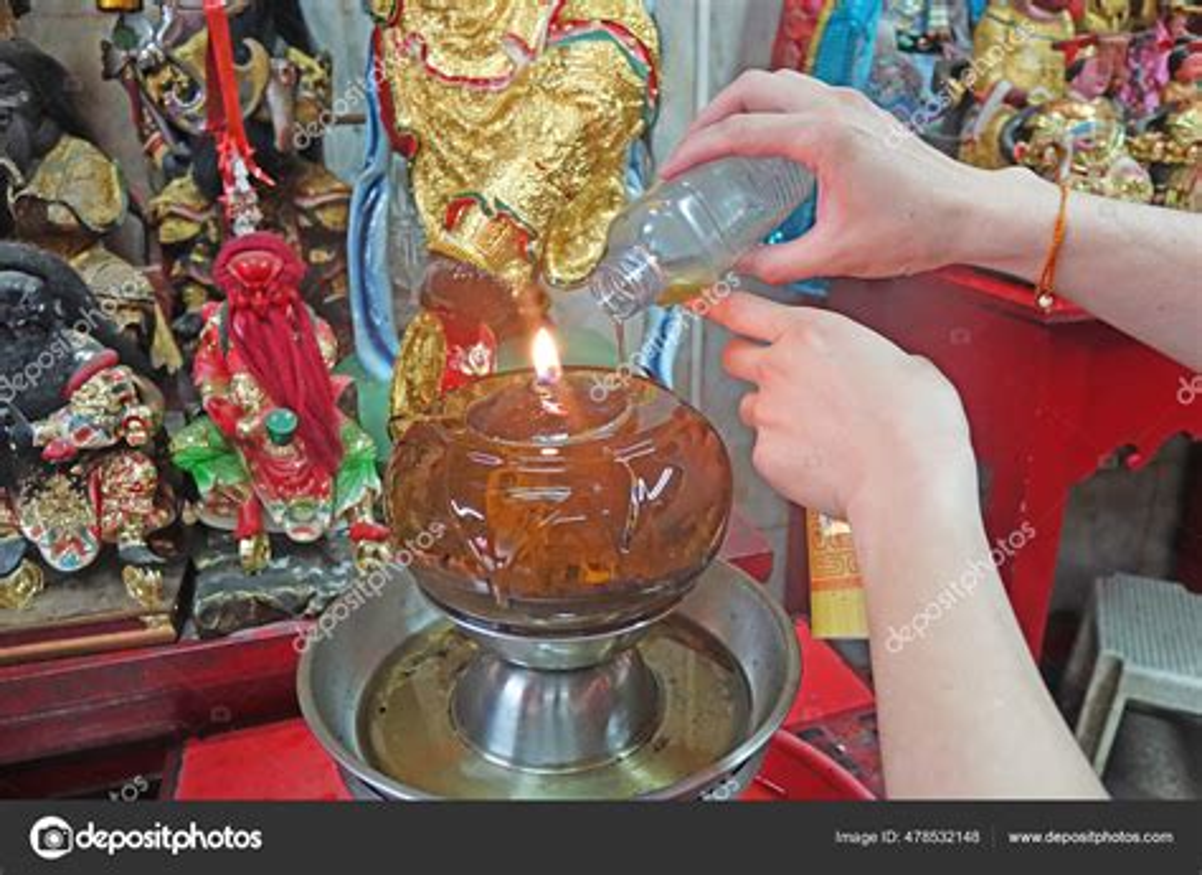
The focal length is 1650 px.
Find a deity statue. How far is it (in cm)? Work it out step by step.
Location: (275, 414)
Opposite edges: (239, 237), (300, 541)
Span in the image = √((300 - 239)² + (541 - 237)²) = 310 px
True span ≈ 21.1 cm
Depth = focal length × true span / span in the image = 1650 × 21.1 / 310 = 112.3 cm
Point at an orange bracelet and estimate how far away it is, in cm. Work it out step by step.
Location: (1053, 257)
Opposite edges: (1043, 310), (1066, 183)
Span in the image = √((1066 - 1043)² + (310 - 183)²) = 129 px
True span ≈ 7.2 cm
Depth = focal length × true span / span in the image = 1650 × 7.2 / 129 = 92.1 cm
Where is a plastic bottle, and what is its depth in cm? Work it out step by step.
Location: (693, 232)
Opposite edges: (594, 295), (800, 166)
Span in the image = √((800 - 594)² + (295 - 166)²) = 243 px
True span ≈ 11.5 cm
Depth = focal length × true span / span in the image = 1650 × 11.5 / 243 = 78.1 cm
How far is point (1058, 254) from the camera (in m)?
0.88
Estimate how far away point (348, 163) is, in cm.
127.5
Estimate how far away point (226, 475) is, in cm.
112.3
